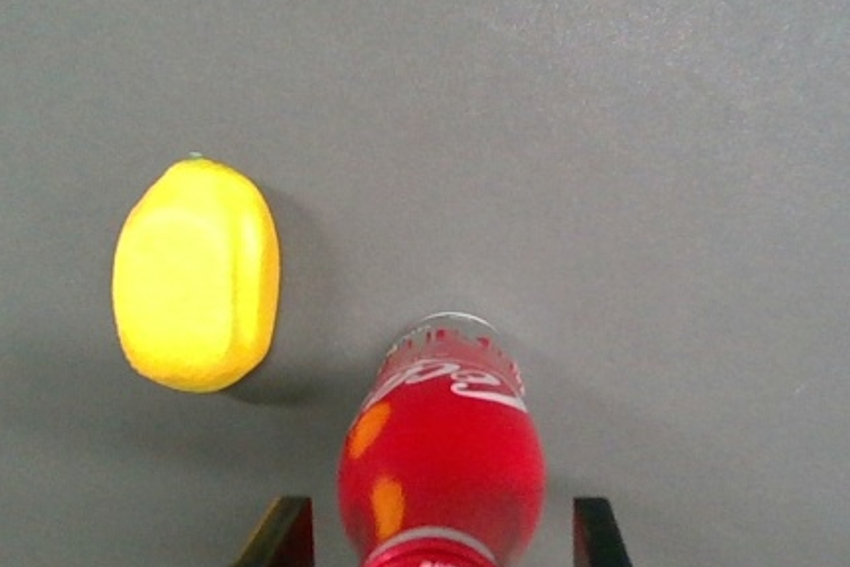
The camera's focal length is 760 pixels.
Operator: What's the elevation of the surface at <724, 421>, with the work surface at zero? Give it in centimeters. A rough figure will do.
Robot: roughly 0 centimetres
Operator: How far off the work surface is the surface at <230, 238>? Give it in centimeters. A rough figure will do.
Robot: roughly 4 centimetres
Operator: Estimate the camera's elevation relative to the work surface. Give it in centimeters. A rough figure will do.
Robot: roughly 29 centimetres
